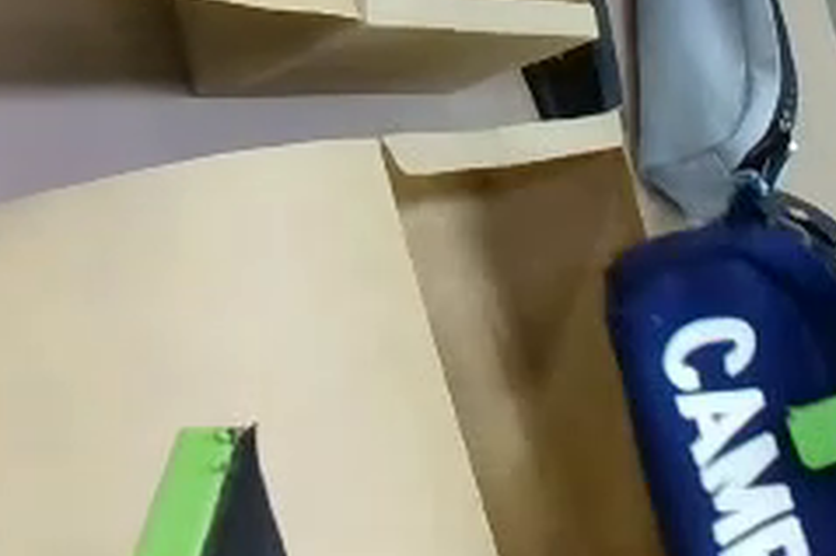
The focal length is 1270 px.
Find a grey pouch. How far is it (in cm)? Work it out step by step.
Location: (718, 89)
Opposite edges: (639, 48), (790, 45)
Size in the image = √((790 - 639)² + (48 - 45)²) = 151 px
Physical size ≈ 9.6 cm
Depth = focal length · physical size / size in the image = 1270 · 9.6 / 151 = 80.7 cm
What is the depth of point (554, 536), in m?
0.583
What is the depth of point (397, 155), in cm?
42.8
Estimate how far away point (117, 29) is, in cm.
44.7
